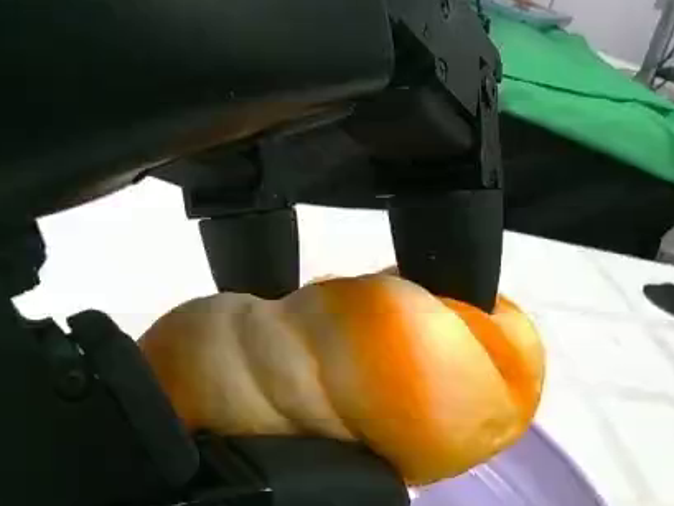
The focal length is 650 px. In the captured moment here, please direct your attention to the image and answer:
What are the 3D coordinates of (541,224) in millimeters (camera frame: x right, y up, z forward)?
(234, 32, 726)

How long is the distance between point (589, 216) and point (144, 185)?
49.9cm

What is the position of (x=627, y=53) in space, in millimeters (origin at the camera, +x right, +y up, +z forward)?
(885, 614, 1908)

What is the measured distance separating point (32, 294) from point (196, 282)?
79 millimetres

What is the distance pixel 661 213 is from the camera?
2.374ft

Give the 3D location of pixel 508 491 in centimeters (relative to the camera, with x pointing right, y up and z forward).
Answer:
(6.9, -9.6, 25.3)

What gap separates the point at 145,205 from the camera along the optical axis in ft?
1.395

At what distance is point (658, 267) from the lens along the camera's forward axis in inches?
22.05

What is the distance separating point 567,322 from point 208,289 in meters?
0.236

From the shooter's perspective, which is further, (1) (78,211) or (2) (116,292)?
(1) (78,211)

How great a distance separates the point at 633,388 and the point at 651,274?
212mm

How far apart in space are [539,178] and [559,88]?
103 millimetres

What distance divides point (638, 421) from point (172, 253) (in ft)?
0.908

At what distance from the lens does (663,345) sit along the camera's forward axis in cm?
42.9

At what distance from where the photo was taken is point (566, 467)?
0.812 ft

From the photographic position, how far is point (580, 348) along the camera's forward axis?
0.397 m

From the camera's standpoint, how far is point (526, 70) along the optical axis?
75.6 centimetres

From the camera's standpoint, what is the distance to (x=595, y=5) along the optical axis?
6.081 feet

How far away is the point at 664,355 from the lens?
0.417 m
